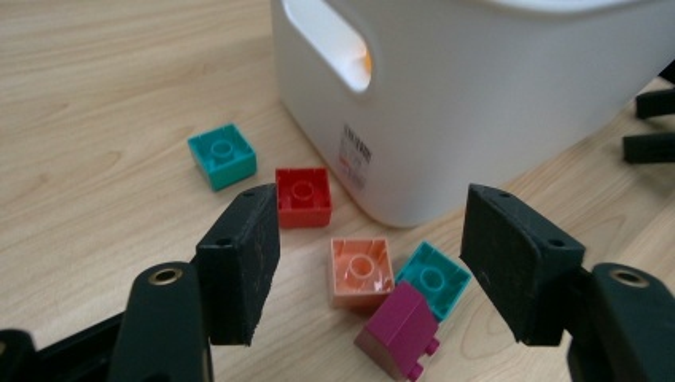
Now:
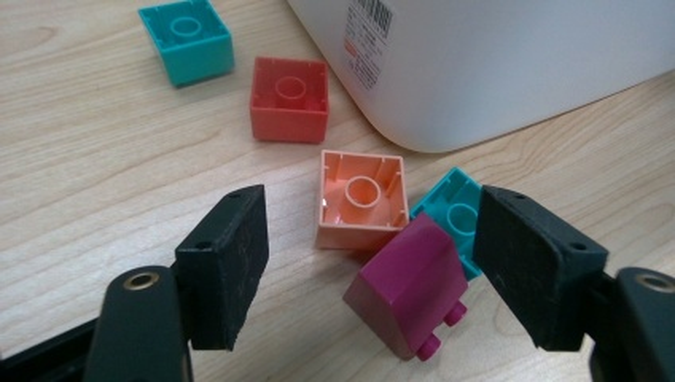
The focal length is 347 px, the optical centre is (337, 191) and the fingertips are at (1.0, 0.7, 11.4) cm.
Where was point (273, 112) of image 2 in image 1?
[290, 210]
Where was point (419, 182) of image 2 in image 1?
[399, 248]
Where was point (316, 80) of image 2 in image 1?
[320, 182]
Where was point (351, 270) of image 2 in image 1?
[357, 322]
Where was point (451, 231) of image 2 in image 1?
[423, 290]
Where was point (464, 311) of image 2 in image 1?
[437, 344]
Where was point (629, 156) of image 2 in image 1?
[556, 211]
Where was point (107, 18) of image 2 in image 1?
[156, 138]
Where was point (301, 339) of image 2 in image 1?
[328, 375]
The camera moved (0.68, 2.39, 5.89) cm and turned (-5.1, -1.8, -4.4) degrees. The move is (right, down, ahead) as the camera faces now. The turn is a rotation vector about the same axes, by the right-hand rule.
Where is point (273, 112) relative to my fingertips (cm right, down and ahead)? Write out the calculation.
Same point in image 1: (290, 210)
Lens distortion: small
With the camera's turn undone = (290, 210) rotated by (5.1, 1.8, 4.4) degrees = (301, 176)
Parallax in y = 176 - 112 = 64 px
Pixels from centre = 176 - 191 = -15 px
Depth = (focal length * move down - pixels from centre * move ahead) / parallax = (347 * 2.39 - (-15) * 5.89) / 64 = (829.33 - (-88.35)) / 64 = 917.68 / 64 = 14.3 cm
Right of the camera = (x - centre x) * depth / focal length = (273 - 337) * 14.3 / 347 = -2.6 cm
Down from the camera = (y - centre y) * depth / focal length = (112 - 191) * 14.3 / 347 = -3.3 cm
Offset = (right, down, depth) - fingertips = (-2.6, -3.3, 14.3) - (1.0, 0.7, 11.4) = (-3.6, -4.0, 2.9) cm
Would closing now pinch that exact spot? no
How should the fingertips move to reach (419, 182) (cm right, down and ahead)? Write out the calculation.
Same point in image 1: (399, 248)
Lens distortion: small
With the camera's turn undone = (399, 248) rotated by (5.1, 1.8, 4.4) degrees = (406, 222)
Parallax in y = 222 - 182 = 40 px
Pixels from centre = 222 - 191 = 31 px
Depth = (focal length * move down - pixels from centre * move ahead) / parallax = (347 * 2.39 - 31 * 5.89) / 40 = (829.33 - 182.59) / 40 = 646.74 / 40 = 16.2 cm
Right of the camera = (x - centre x) * depth / focal length = (419 - 337) * 16.2 / 347 = 3.8 cm
Down from the camera = (y - centre y) * depth / focal length = (182 - 191) * 16.2 / 347 = -0.4 cm
Offset = (right, down, depth) - fingertips = (3.8, -0.4, 16.2) - (1.0, 0.7, 11.4) = (2.8, -1.1, 4.8) cm
Would closing now pinch that exact spot? no
